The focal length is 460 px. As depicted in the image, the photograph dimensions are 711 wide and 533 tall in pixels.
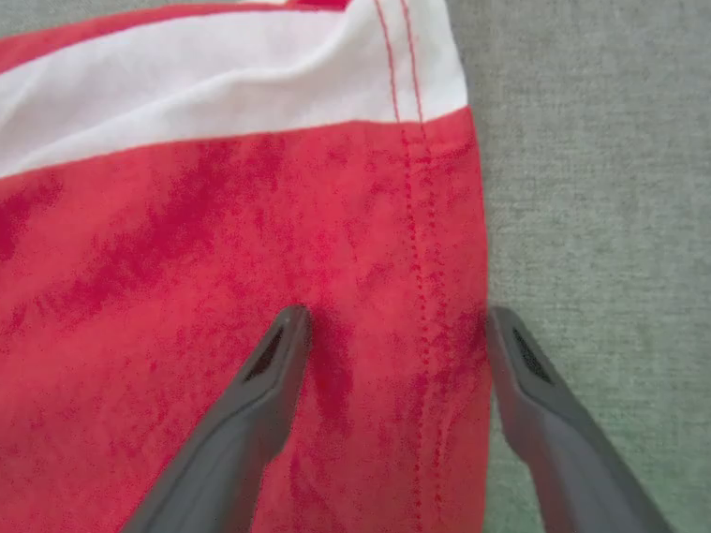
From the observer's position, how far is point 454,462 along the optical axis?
0.100 metres

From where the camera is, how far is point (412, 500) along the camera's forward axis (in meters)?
0.100

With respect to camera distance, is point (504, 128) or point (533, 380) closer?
point (533, 380)

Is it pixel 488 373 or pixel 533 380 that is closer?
pixel 533 380

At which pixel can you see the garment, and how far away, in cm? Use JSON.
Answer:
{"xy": [129, 281], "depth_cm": 12.0}

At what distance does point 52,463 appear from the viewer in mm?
120

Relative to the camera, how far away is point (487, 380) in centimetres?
10.1

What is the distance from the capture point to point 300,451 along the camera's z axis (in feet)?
0.351

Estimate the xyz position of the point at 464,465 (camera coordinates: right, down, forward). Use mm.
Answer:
(24, 44, 100)

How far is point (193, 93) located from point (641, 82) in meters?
0.106

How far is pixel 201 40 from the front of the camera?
0.116m

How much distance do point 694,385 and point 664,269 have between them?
0.025 meters

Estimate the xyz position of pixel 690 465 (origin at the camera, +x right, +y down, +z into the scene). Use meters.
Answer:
(0.068, 0.041, 0.088)

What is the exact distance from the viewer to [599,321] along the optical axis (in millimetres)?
95

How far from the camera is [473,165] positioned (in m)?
0.104

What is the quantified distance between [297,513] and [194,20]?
0.392 feet

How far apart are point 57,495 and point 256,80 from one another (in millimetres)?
113
